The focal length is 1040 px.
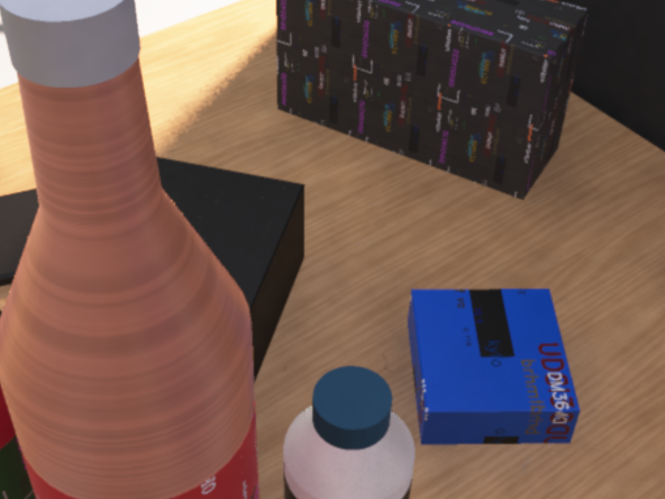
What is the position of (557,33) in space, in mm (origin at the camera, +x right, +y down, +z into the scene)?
(126, -121, 584)

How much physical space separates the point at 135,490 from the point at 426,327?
248 mm

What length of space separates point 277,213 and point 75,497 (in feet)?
0.83

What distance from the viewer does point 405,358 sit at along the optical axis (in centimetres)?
54.6

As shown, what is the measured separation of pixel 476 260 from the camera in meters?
0.60

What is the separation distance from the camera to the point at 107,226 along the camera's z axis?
0.853 ft

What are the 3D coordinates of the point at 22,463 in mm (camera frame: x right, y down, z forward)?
(-124, 86, 416)

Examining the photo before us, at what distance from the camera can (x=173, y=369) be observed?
0.925ft

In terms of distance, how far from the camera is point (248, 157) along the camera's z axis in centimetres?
66.3

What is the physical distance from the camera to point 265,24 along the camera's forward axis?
77.6 cm

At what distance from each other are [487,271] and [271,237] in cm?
13.9

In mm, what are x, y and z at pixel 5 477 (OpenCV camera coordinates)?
(-129, 90, 411)

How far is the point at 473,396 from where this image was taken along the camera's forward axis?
0.49 metres

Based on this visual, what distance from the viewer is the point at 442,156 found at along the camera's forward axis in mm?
650

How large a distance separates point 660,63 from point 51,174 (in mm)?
505

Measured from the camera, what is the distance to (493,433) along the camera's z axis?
501 mm
